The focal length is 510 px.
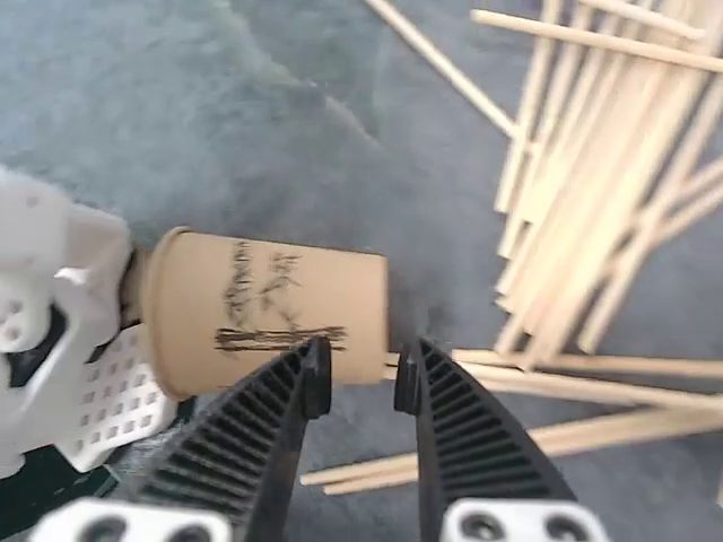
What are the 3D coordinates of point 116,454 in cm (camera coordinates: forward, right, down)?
(25.7, -12.8, 9.2)

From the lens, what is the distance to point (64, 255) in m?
0.20

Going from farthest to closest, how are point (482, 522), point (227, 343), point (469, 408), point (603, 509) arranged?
point (603, 509)
point (227, 343)
point (469, 408)
point (482, 522)

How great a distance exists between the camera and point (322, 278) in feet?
0.64

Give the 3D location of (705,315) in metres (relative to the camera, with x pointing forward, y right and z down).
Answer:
(0.231, 0.151, 0.020)

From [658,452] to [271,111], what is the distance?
9.63 inches

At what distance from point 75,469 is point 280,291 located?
0.16 meters

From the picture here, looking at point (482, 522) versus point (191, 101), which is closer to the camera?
point (482, 522)

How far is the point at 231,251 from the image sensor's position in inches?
7.88

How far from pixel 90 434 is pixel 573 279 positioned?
0.782 ft

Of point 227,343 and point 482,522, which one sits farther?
point 227,343

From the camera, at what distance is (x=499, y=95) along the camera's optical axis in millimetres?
251

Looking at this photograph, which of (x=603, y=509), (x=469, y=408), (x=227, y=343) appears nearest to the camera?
(x=469, y=408)

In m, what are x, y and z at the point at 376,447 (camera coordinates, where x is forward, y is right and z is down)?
(0.243, 0.002, 0.084)

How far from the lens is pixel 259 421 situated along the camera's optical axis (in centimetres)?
10.0

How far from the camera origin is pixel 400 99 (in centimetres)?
25.6

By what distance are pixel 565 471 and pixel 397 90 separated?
7.79 inches

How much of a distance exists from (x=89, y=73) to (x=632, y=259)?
0.959 ft

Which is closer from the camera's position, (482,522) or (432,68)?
(482,522)

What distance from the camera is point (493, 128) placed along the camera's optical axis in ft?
0.82

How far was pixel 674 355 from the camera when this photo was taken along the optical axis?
23.0 cm

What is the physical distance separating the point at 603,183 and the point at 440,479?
19.6 cm

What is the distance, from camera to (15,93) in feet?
0.92
